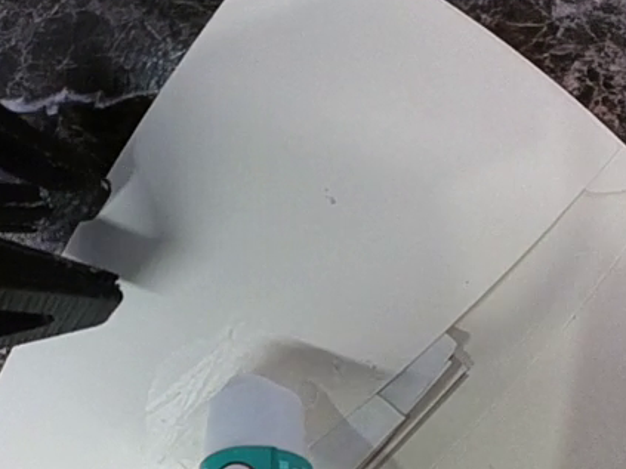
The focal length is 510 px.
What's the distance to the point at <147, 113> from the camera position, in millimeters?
121 millimeters or so.
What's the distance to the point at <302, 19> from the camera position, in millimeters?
Depth: 113 millimeters.
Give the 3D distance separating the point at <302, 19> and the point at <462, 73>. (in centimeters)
approx 3.9 centimeters
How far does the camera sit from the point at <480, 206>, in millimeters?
Depth: 107 millimeters.
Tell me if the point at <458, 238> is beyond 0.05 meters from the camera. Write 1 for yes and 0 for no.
1
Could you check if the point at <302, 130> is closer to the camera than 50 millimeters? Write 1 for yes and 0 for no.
0
